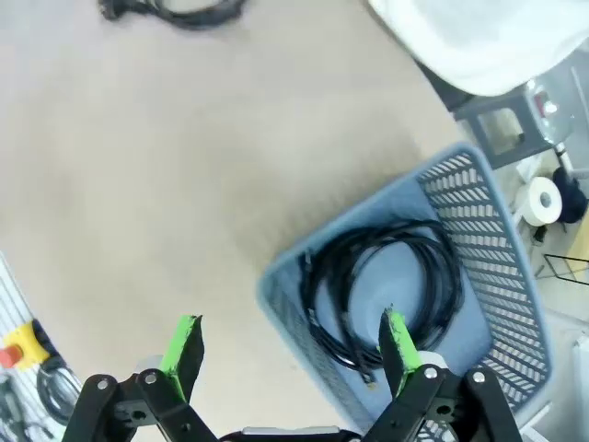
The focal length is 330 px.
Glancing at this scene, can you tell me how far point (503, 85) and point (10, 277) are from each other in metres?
0.853

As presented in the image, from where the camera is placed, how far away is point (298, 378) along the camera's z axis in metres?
0.373

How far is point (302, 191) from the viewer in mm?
362

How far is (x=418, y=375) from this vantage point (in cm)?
9.3

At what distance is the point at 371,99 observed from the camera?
0.364 m

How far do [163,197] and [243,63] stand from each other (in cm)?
17.7

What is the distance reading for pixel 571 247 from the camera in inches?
49.81

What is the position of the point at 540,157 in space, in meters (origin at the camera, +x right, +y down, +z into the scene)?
(1.242, -0.359, 1.328)

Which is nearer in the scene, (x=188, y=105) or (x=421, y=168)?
(x=421, y=168)

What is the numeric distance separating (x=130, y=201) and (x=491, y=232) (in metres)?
0.383

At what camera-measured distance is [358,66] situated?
36.0 centimetres

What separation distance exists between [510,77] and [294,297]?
1.202 feet

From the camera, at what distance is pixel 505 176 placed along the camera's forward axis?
1.332 m

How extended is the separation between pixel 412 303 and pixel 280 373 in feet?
0.588

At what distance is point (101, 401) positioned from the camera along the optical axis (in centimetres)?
7.7

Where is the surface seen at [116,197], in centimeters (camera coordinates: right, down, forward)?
(-20.3, -3.5, 34.2)

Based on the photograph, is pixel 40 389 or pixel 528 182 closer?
pixel 40 389

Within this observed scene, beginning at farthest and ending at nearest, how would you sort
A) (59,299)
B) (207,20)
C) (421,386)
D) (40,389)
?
1. (40,389)
2. (59,299)
3. (207,20)
4. (421,386)

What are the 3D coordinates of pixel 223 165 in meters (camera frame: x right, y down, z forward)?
(-0.077, -0.068, 0.352)

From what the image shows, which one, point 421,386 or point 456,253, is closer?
point 421,386

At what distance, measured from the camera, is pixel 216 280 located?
0.358 meters

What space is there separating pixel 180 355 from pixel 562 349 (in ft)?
7.301

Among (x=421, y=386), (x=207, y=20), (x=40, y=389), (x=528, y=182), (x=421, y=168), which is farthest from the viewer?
(x=528, y=182)
